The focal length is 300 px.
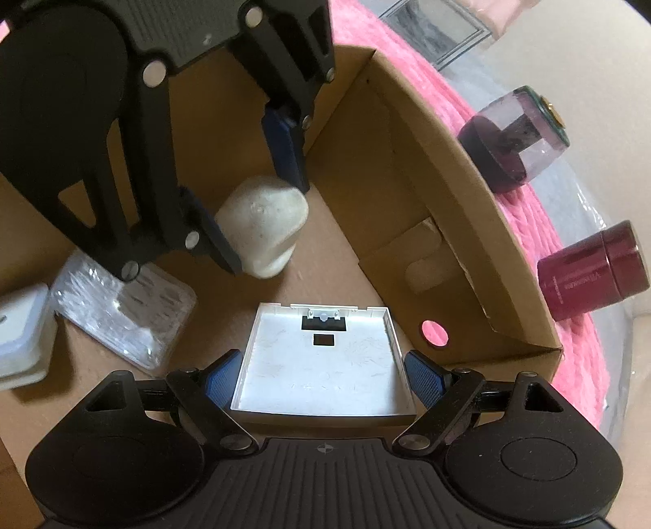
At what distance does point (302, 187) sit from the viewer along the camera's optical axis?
0.155m

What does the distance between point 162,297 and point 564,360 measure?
0.516 m

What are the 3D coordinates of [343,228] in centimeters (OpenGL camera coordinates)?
(1.4, 4.2, -23.6)

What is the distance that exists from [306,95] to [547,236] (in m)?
0.520

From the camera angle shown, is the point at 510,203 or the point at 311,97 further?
the point at 510,203

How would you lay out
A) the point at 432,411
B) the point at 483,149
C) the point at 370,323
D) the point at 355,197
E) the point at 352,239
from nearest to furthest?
1. the point at 432,411
2. the point at 370,323
3. the point at 355,197
4. the point at 352,239
5. the point at 483,149

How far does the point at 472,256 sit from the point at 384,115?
0.311 ft

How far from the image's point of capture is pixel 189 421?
0.064m

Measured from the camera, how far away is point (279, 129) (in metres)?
0.121

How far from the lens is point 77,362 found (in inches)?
5.34

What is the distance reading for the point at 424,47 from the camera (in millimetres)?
484

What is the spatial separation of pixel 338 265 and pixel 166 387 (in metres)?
0.168

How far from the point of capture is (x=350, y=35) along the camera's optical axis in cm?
37.4

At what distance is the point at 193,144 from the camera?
0.144 meters

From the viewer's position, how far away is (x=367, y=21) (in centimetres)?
42.9

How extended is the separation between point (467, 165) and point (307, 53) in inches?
3.68

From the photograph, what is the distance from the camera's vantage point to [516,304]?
14.2 cm

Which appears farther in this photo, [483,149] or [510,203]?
[510,203]

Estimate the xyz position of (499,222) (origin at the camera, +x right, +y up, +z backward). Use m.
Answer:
(0.088, 0.030, -0.134)

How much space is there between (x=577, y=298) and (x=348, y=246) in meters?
0.369

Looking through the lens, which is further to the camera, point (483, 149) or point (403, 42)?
point (403, 42)

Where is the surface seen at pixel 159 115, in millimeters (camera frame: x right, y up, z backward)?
(-44, 45, -64)

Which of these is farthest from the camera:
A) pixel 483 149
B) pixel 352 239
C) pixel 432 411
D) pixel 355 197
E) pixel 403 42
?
pixel 403 42
